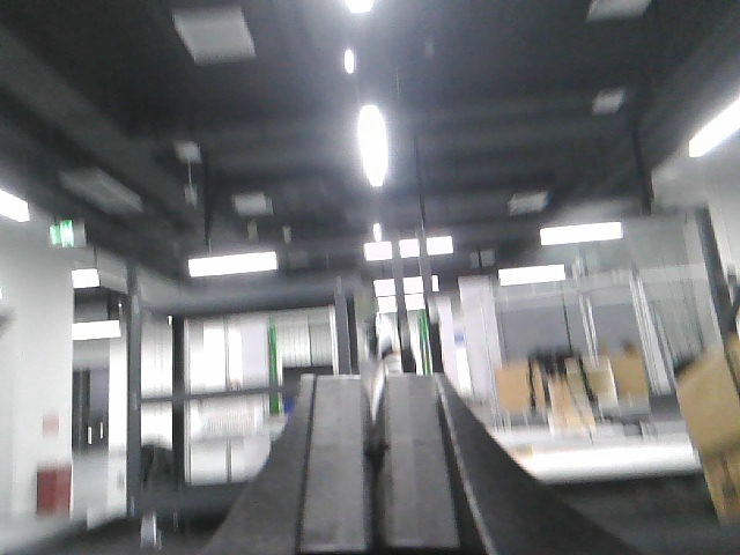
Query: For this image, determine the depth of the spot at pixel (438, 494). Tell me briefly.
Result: The distance between the lens and the spot at pixel (438, 494) is 3.3in.
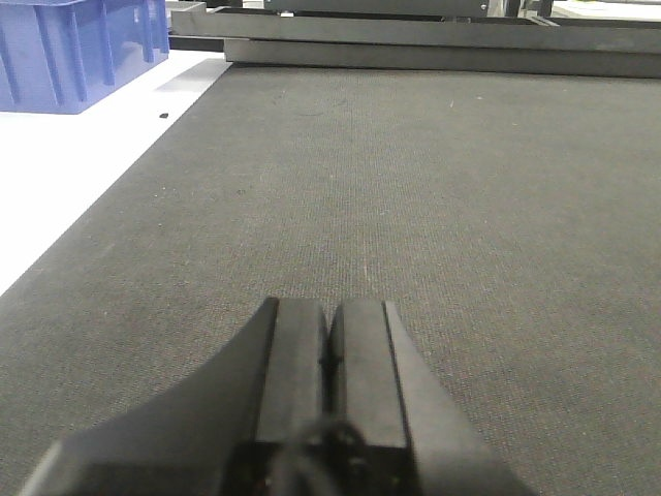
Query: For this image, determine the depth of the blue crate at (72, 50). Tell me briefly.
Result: The distance between the lens and the blue crate at (72, 50) is 29.3in.
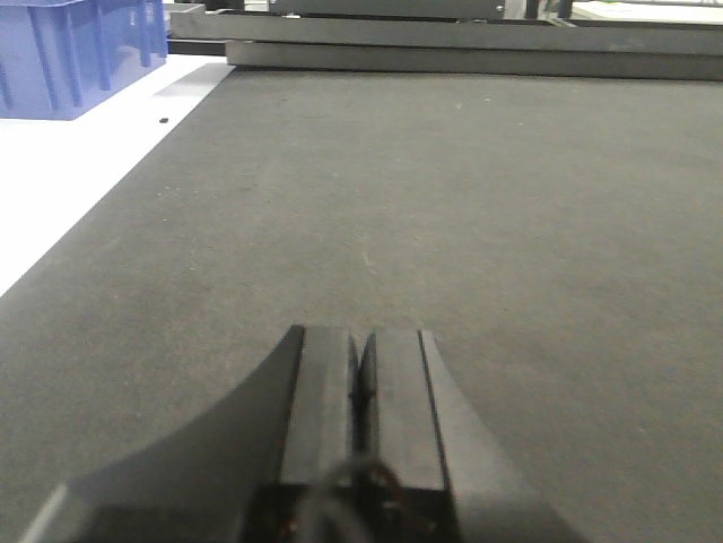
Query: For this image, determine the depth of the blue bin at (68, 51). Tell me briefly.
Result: The distance between the lens and the blue bin at (68, 51) is 30.9in.
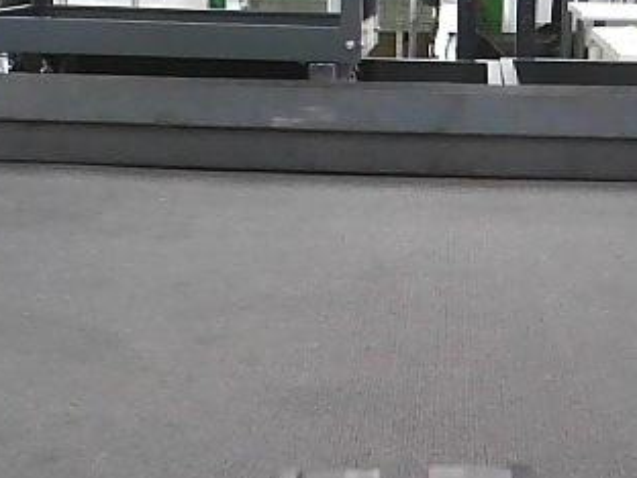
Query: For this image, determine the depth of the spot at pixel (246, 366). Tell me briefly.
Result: The distance between the lens and the spot at pixel (246, 366) is 21.5in.
